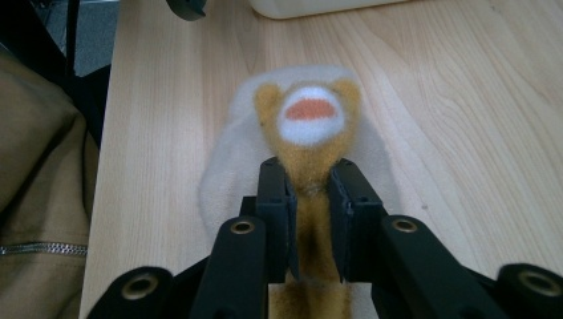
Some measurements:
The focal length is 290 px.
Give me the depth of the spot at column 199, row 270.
Approximately 7 centimetres.
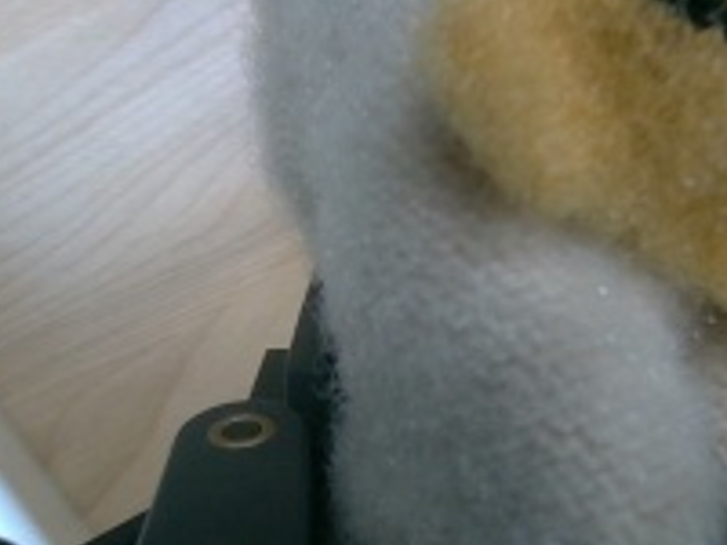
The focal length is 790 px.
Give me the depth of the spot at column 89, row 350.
Approximately 23 centimetres.
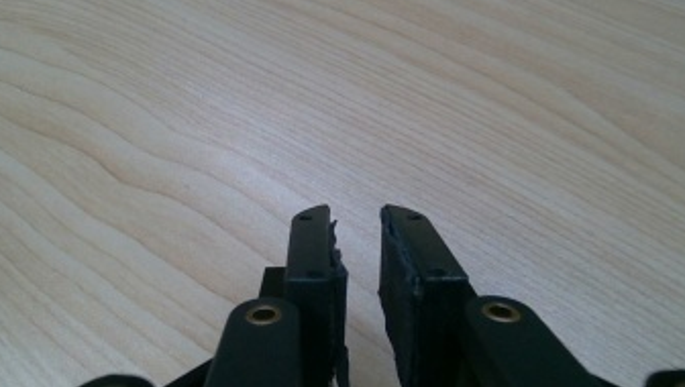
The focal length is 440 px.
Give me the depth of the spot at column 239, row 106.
Approximately 17 centimetres.
